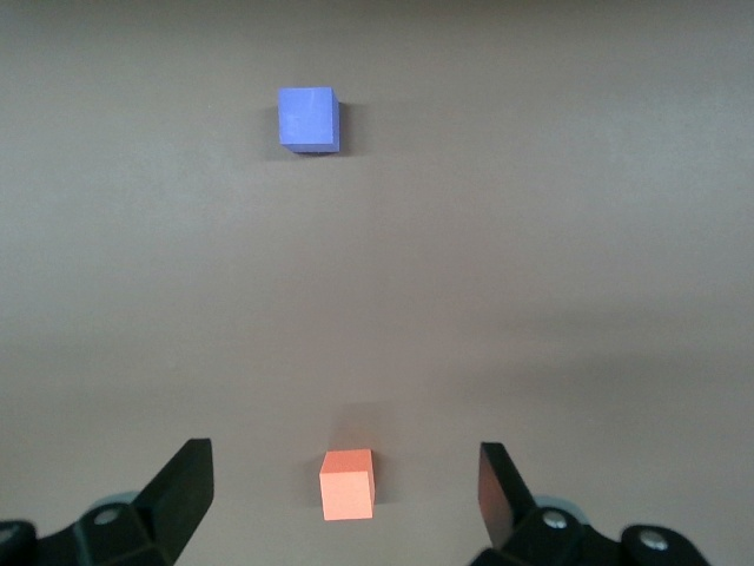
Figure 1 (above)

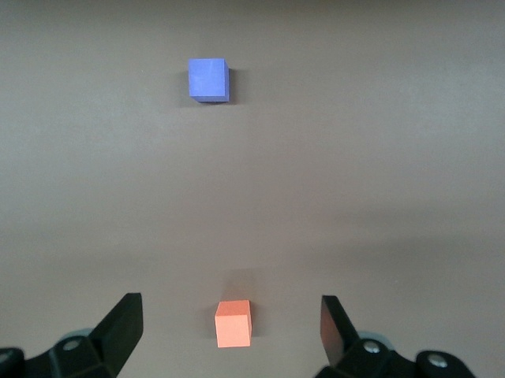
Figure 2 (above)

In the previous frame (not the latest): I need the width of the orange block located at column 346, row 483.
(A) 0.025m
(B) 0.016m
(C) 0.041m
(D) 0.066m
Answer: D
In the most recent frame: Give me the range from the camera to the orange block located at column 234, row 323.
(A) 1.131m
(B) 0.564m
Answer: B
